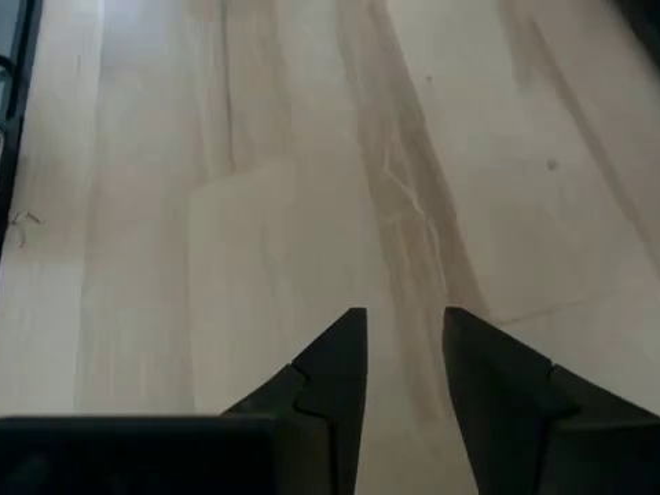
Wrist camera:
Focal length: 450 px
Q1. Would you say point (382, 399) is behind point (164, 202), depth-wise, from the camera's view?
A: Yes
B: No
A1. B

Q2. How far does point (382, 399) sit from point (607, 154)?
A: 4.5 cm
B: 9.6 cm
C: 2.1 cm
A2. B

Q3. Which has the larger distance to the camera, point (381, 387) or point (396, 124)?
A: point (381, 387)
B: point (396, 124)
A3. B

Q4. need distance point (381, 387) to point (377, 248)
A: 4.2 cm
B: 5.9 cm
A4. A

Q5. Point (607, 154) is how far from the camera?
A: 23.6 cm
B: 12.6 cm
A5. B

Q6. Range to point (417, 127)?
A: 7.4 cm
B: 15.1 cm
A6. B

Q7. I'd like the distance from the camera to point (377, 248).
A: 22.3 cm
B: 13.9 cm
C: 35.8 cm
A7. B

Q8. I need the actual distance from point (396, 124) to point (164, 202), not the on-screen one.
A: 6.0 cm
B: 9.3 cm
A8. B

